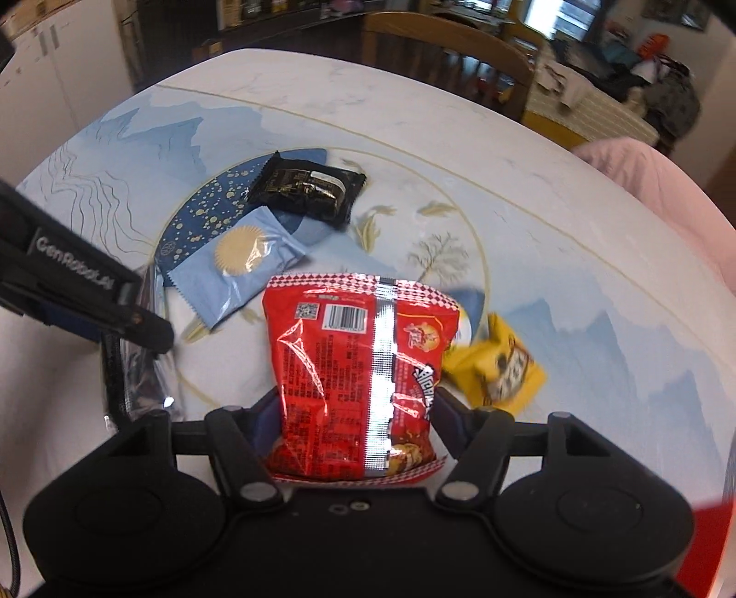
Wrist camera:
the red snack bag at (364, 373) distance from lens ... 135 millimeters
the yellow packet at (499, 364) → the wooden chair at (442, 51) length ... 843 millimeters
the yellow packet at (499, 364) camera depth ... 179 millimeters
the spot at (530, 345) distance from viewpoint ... 214 millimeters
